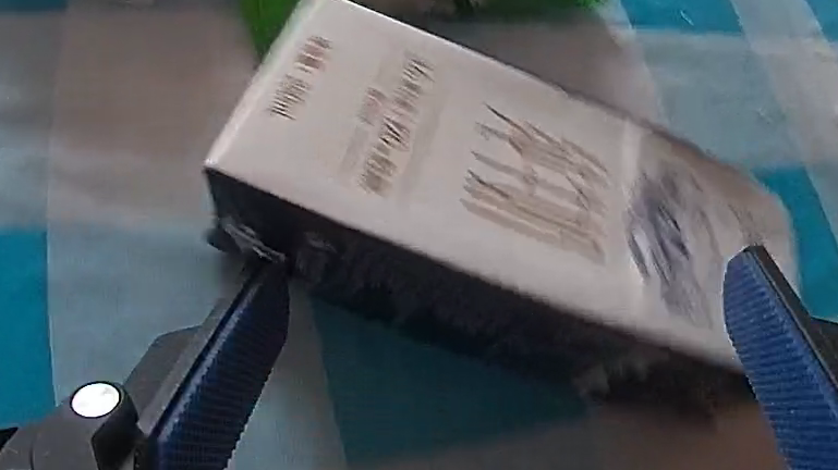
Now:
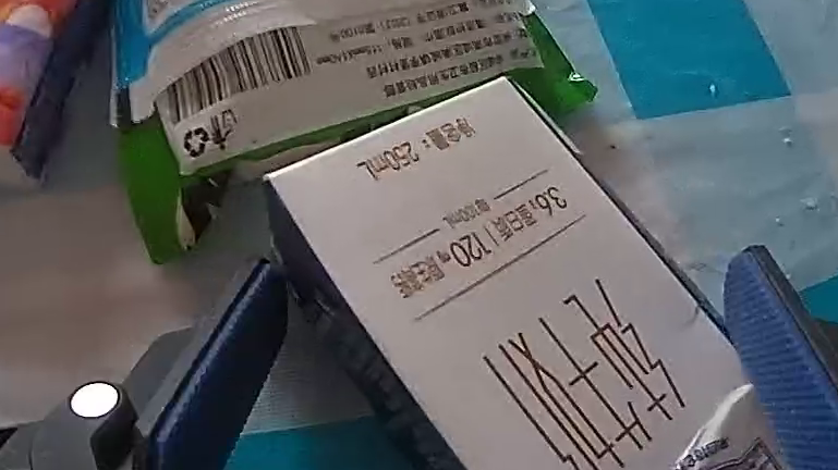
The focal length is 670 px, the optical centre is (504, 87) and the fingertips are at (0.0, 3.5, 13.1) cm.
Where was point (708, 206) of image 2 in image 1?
[684, 96]
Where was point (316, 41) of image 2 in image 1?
out of view
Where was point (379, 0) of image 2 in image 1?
out of view
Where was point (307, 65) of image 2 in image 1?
out of view
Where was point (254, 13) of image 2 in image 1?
out of view
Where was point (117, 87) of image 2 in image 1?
out of view
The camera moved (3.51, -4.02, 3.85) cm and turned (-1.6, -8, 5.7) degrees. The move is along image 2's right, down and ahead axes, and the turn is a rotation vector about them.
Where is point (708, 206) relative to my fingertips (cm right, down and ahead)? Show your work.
In image 1: (684, 96)
Lens distortion: small
Without the rotation = (684, 96) rotated by (1.6, 8, -5.7) degrees = (788, 54)
Shift in y = 54 - 206 = -152 px
Pixels from centre = 54 - 87 = -33 px
Depth = (focal length * move down - pixels from centre * move ahead) / shift = (670 * (-4.02) - (-33) * 3.85) / (-152) = (-2693.4 - (-127.05)) / (-152) = -2566.35 / (-152) = 16.9 cm
Right of the camera ~ 5.3 cm
Down from the camera ~ 3.1 cm
Offset = (right, down, depth) - fingertips = (5.3, 3.1, 16.9) - (0.0, 3.5, 13.1) = (5.3, -0.4, 3.8) cm
Would the fingertips close on that exact spot? no
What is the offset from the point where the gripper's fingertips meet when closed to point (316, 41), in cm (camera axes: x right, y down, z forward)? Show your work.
In image 1: out of view, so can't triangulate
Estimated depth ~ 12.9 cm
Right of the camera = (x - centre x) * depth / focal length = (316 - 504) * 12.9 / 670 = -3.6 cm
Down from the camera = (y - centre y) * depth / focal length = (41 - 87) * 12.9 / 670 = -0.9 cm
Offset = (right, down, depth) - fingertips = (-3.6, -0.9, 12.9) - (0.0, 3.5, 13.1) = (-3.6, -4.4, -0.2) cm
Would the fingertips close on that exact spot? no
